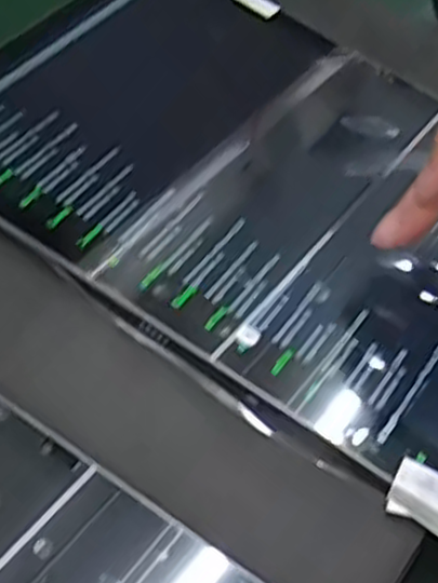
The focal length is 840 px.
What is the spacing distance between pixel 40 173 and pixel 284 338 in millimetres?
106

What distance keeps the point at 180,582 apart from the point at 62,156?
16.0cm

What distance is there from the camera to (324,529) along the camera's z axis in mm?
245

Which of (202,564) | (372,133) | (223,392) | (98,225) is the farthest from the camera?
(372,133)

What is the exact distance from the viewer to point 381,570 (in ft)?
0.783

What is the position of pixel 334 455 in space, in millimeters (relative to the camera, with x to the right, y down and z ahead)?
(35, 50, 255)

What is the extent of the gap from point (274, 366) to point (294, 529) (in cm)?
5.3

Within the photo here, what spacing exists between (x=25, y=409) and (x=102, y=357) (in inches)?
1.16

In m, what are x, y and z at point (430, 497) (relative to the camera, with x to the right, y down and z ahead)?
(0.064, 0.062, 0.249)

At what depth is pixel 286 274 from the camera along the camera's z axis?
0.289 metres

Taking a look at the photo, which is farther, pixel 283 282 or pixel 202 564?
pixel 283 282

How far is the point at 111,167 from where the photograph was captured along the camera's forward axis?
0.311 m

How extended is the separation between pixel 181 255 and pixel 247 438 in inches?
2.72

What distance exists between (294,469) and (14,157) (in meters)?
0.150

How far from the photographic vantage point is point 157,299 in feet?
0.917

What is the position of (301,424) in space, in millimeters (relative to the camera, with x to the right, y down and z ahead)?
(25, 41, 259)

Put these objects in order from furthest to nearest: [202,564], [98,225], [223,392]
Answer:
[98,225]
[223,392]
[202,564]

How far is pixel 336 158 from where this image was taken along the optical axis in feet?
1.077

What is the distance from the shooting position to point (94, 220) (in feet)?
0.967

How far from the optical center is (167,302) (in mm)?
279

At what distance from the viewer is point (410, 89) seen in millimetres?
349

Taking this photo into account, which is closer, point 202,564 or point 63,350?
point 202,564

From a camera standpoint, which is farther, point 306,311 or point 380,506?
point 306,311
